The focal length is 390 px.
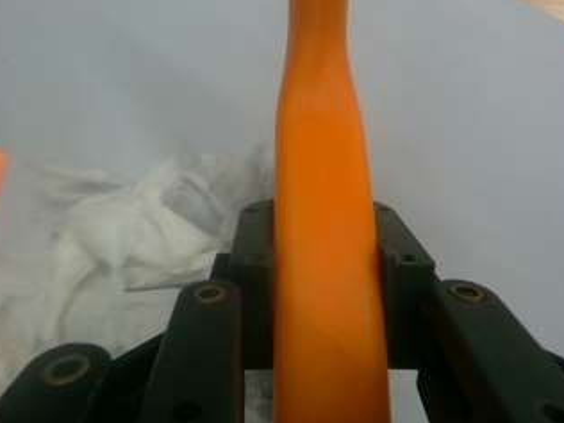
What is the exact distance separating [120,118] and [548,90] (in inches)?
8.41

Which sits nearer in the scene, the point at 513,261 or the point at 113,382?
the point at 113,382

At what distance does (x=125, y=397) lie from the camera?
0.204ft

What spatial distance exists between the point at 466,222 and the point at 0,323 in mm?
175

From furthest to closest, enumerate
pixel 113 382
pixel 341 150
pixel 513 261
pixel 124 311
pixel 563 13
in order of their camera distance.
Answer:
pixel 563 13
pixel 513 261
pixel 124 311
pixel 341 150
pixel 113 382

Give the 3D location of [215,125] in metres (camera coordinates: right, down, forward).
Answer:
(-0.031, -0.040, 0.179)

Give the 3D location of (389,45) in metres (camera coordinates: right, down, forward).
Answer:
(0.058, -0.089, 0.207)

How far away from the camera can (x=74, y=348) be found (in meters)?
0.06

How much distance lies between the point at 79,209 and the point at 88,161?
5.1 cm

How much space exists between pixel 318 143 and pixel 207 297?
4.8 cm

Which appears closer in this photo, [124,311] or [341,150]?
[341,150]

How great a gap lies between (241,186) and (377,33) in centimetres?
12.0

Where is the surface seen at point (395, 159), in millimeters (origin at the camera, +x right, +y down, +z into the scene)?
(51, -24, 176)

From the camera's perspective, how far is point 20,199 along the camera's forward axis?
15.6cm

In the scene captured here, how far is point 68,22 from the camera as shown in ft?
0.66

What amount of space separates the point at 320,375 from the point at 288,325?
1.1cm

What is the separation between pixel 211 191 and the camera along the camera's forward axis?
0.16m

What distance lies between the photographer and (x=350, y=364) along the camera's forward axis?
7.4cm

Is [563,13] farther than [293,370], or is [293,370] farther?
[563,13]

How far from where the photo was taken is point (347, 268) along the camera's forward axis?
0.08 metres

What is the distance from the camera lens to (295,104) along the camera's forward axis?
0.11m

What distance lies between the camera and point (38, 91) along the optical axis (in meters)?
0.18

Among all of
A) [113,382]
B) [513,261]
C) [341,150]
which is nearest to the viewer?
[113,382]
